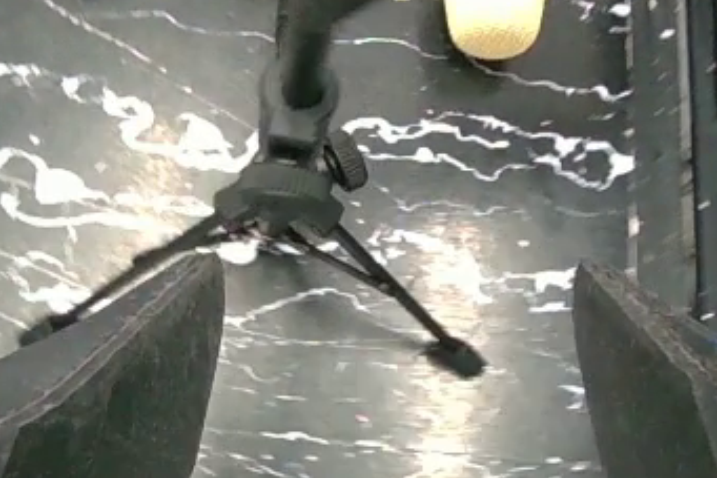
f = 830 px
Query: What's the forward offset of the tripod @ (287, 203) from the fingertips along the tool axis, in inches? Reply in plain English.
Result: Along where the gripper points, the separation between its tips and the tripod @ (287, 203) is 1.6 inches.
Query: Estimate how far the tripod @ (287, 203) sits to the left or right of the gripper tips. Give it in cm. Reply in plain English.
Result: The lateral offset of the tripod @ (287, 203) from the gripper fingertips is 2.7 centimeters to the left.
